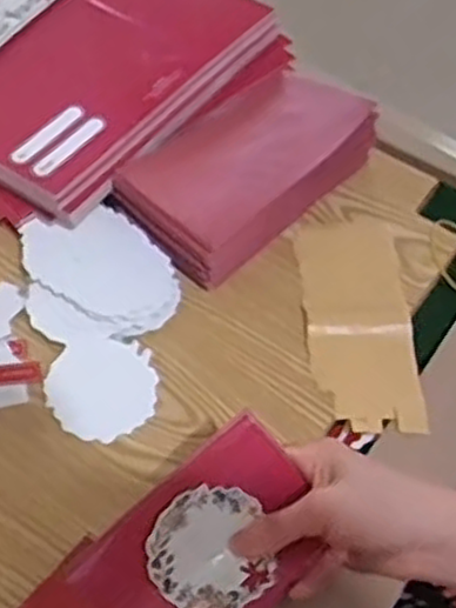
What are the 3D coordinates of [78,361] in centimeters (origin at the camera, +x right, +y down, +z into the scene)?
(-9.3, 3.6, 52.7)

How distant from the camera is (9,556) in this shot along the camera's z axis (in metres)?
0.460

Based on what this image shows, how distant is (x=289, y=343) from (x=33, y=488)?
0.184 m

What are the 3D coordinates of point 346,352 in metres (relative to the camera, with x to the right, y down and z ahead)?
(0.075, 0.031, 0.542)

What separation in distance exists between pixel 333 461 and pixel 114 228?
24.0cm

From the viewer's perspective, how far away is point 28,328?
21.40 inches

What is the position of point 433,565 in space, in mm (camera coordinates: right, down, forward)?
(101, 128, 409)

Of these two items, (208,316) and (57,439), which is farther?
(208,316)

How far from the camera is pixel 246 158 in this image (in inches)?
23.27

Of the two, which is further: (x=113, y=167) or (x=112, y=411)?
(x=113, y=167)

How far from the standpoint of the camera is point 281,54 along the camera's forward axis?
655mm

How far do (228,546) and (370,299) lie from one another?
0.672 ft

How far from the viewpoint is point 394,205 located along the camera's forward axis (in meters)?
0.622

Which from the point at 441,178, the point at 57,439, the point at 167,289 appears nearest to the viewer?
the point at 57,439

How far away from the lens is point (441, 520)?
16.12 inches

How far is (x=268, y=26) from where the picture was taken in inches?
25.82

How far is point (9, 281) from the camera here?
57.4 centimetres

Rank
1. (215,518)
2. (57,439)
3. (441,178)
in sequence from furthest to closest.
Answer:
(441,178) > (57,439) > (215,518)

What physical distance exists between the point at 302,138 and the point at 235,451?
0.256 m

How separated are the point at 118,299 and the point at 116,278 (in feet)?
0.055

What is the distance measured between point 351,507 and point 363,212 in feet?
0.870

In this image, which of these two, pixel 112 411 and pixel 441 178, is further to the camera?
pixel 441 178

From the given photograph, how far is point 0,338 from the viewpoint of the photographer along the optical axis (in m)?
0.537
